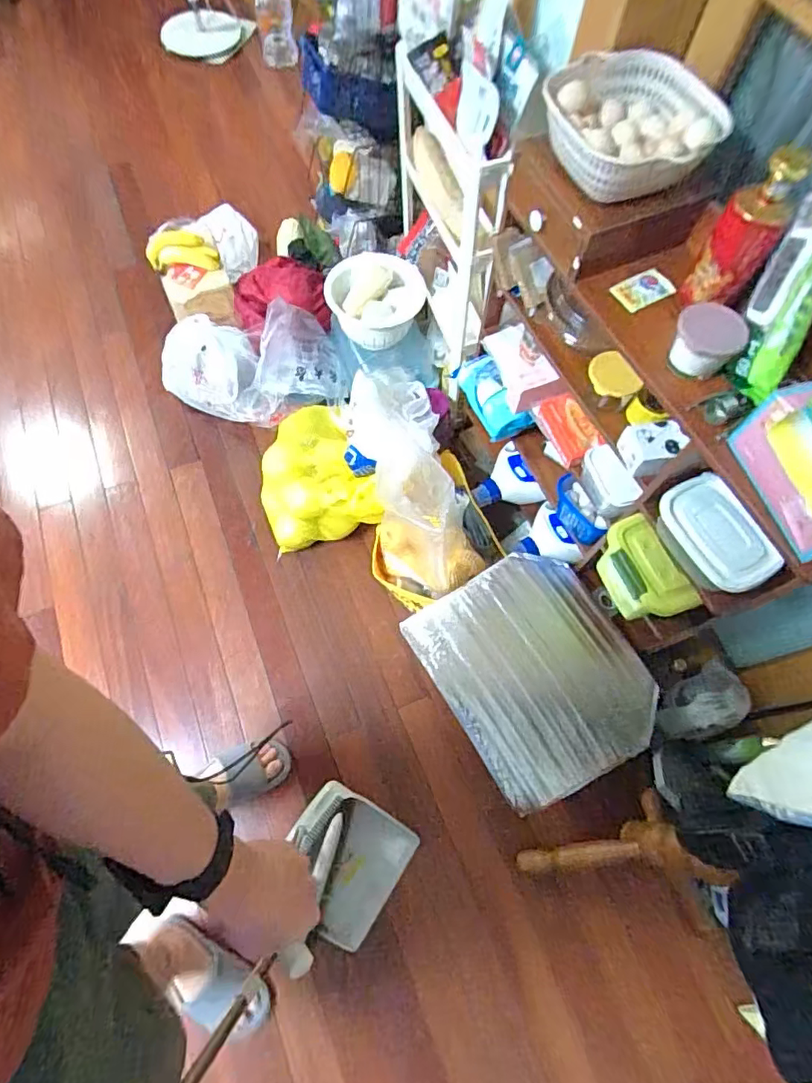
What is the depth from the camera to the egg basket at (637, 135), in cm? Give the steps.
Opposite edges: (546, 126), (732, 126)
True span across the view ≈ 28.0 cm
Apparent span = 732 - 546 = 186 px
Focal length ≈ 540 px
Distance = focal length * true span / apparent span = 540 * 28.0 / 186 = 81.3 cm
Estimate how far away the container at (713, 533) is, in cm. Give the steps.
Opposite edges: (674, 486), (754, 589)
True span across the view ≈ 21.1 cm
Apparent span = sqrt((754 - 674)^2 + (589 - 486)^2) = 130 px
Distance = focal length * true span / apparent span = 540 * 21.1 / 130 = 87.6 cm
